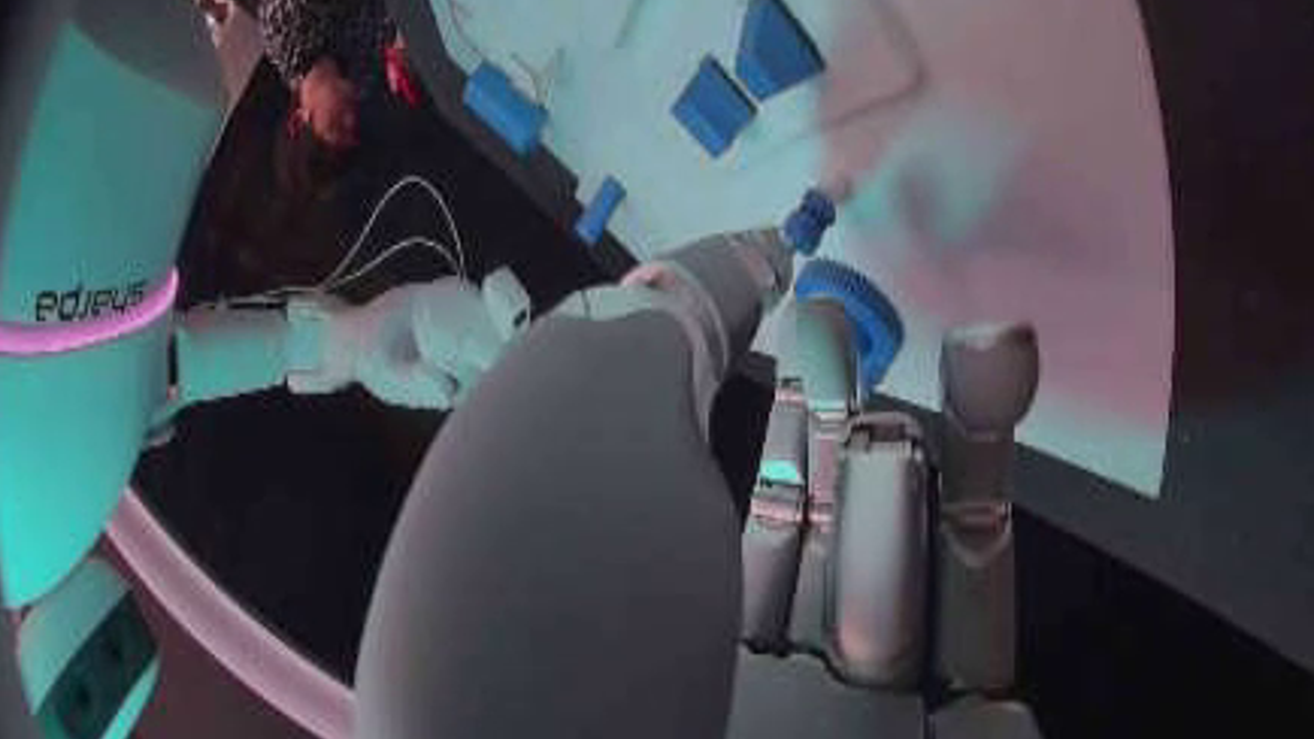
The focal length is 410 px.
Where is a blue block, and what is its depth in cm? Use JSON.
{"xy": [713, 107], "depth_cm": 12.2}
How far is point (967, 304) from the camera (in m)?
0.139
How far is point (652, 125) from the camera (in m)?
0.189
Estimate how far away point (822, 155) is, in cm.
13.5
